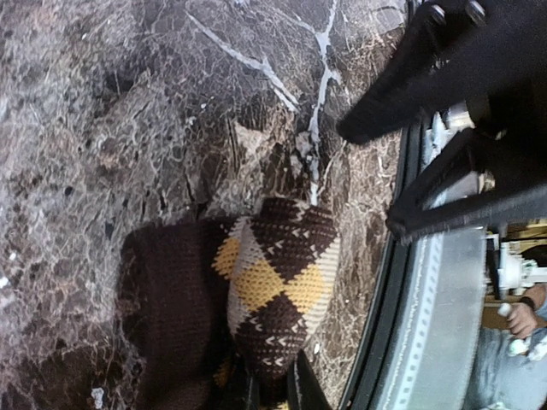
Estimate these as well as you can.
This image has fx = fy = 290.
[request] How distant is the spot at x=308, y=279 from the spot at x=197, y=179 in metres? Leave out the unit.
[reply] 0.053
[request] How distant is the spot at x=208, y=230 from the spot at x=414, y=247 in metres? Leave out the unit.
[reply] 0.197
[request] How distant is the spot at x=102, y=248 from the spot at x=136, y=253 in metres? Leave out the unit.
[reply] 0.011
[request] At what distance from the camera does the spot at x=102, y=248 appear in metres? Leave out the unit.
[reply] 0.079
